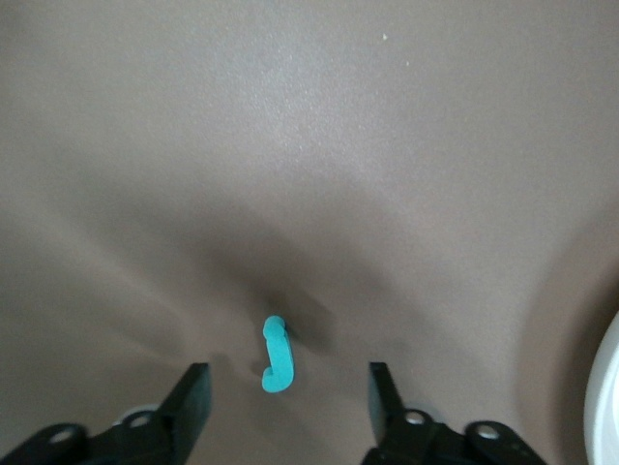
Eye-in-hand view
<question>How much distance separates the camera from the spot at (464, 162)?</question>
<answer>The depth is 0.162 meters.</answer>
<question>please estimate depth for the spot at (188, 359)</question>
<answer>0.172 meters or so.</answer>
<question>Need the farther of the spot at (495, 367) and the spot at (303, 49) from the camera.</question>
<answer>My answer is the spot at (495, 367).</answer>
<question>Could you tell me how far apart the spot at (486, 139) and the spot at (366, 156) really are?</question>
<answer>Roughly 0.053 meters in a straight line.</answer>
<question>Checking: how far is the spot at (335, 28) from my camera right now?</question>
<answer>That's 0.151 meters.</answer>
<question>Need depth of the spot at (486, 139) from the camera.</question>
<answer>Its depth is about 0.161 meters.</answer>
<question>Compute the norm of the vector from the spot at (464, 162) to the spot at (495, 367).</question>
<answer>~0.099 meters</answer>
